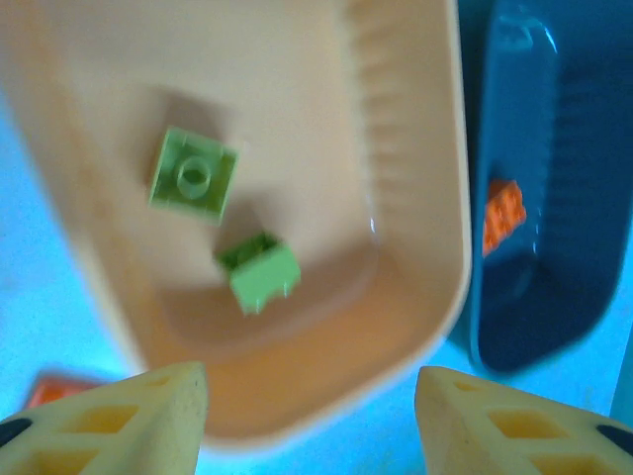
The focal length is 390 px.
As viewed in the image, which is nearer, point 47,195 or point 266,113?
point 47,195

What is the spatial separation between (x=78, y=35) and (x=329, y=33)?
0.112 m

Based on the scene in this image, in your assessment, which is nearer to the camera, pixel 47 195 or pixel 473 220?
pixel 47 195

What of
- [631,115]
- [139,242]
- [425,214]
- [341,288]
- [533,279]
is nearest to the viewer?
[139,242]

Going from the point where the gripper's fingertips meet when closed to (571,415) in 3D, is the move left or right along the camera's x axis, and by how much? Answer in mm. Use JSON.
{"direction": "right", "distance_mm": 45}

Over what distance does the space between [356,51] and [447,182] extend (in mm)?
82

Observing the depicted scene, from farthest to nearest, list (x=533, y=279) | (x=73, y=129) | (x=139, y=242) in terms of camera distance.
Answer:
(x=533, y=279), (x=139, y=242), (x=73, y=129)

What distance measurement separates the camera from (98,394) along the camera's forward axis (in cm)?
7.3

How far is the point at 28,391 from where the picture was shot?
17.0 centimetres

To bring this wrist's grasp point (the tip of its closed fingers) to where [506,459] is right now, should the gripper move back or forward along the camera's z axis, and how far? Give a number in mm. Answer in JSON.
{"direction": "back", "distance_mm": 38}

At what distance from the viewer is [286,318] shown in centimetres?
22.4

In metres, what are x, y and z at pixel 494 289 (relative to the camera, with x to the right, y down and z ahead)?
(0.151, 0.040, 0.317)

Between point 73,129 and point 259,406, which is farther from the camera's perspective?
point 259,406

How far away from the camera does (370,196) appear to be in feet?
0.743

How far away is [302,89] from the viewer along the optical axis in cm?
19.6

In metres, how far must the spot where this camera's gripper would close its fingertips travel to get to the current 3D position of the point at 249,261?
0.097

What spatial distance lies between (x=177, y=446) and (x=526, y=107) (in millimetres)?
310

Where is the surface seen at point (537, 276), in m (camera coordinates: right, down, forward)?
(0.193, 0.030, 0.328)

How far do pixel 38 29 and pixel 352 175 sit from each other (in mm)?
152

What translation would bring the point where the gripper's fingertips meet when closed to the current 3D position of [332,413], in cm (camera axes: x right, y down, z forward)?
(1.0, 4.6, 8.7)

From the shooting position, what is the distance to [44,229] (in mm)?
159

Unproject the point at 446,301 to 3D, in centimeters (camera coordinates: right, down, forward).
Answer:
(7.2, 3.2, 20.4)

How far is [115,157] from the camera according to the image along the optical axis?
0.525ft

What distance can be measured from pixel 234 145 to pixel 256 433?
0.436ft

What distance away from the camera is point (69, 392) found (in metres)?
0.178

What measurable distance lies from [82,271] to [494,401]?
166mm

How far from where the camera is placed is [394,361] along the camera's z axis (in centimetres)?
20.0
